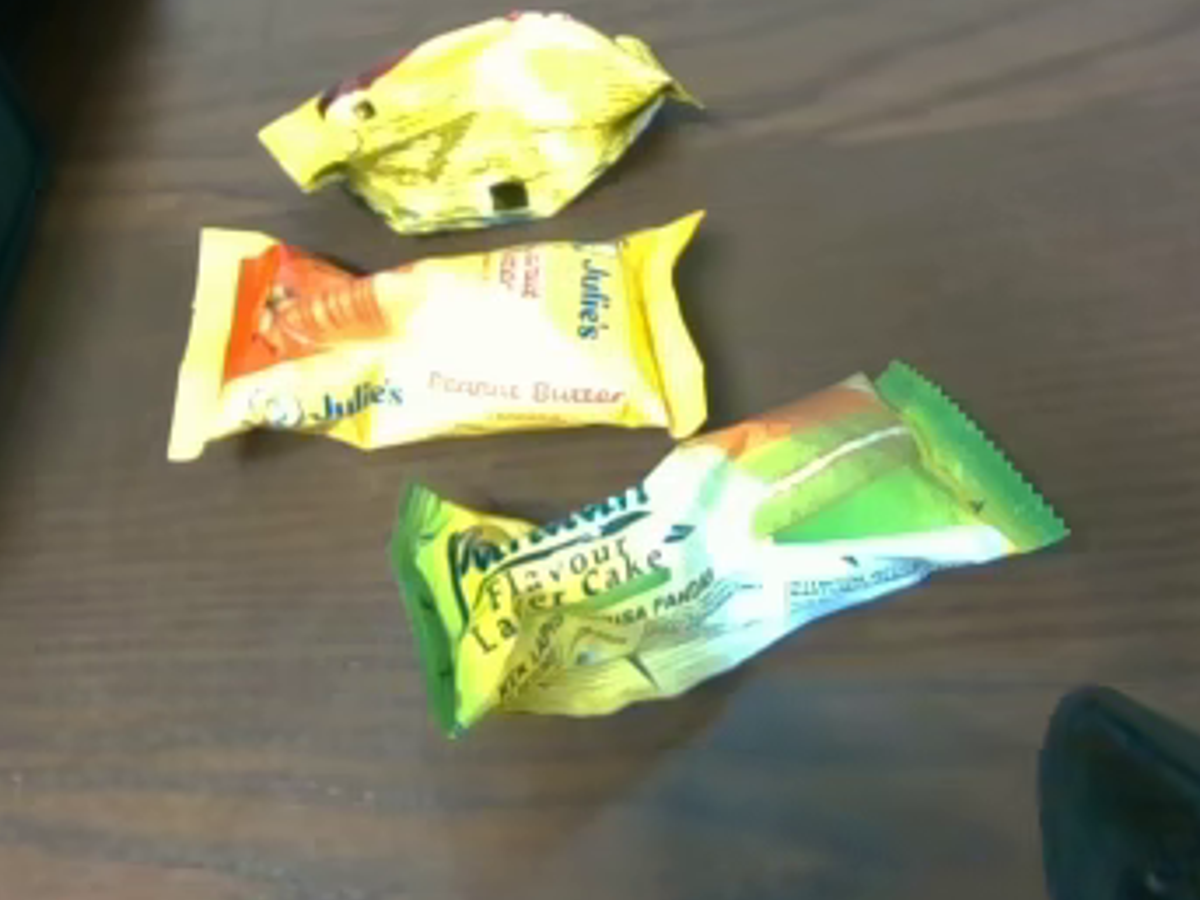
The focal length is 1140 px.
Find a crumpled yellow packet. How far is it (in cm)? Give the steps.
Location: (477, 117)
Edge pixels: (354, 195), (648, 48)
Size in pixels = sqrt((648 - 354)**2 + (195 - 48)**2) = 329 px
Actual size ~ 8.6 cm
Distance from the camera = focal length * actual size / size in pixels = 1140 * 8.6 / 329 = 29.8 cm
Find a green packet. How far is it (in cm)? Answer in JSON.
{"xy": [711, 544], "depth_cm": 20.5}
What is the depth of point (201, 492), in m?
0.263
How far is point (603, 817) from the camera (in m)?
0.204
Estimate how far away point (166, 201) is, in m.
0.329
